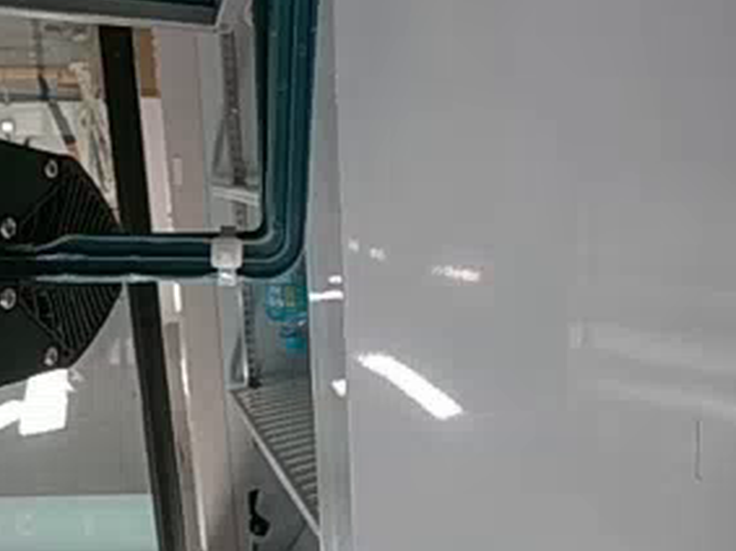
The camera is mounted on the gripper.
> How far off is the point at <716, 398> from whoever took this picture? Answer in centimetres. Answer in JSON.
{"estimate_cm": 38.8}
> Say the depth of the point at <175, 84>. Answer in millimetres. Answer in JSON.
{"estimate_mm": 749}
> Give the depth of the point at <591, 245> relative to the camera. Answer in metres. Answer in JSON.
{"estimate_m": 0.320}
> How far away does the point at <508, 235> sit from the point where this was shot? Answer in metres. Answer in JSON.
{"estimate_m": 0.297}
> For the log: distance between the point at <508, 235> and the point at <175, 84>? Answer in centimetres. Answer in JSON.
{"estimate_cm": 61.5}
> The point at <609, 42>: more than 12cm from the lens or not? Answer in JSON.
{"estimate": true}
